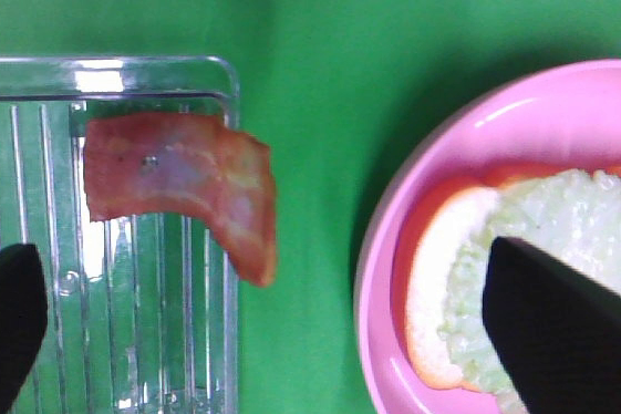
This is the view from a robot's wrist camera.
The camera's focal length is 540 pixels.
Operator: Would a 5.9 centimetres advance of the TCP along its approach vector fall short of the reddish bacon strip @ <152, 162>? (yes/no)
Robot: yes
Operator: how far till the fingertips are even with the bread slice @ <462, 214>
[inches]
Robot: 3.9
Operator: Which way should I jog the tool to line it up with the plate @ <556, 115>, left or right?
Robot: right
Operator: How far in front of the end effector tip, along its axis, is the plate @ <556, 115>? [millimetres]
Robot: 130
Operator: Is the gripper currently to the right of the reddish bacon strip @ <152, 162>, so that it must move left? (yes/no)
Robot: yes
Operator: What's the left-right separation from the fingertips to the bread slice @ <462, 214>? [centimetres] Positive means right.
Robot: 8.4
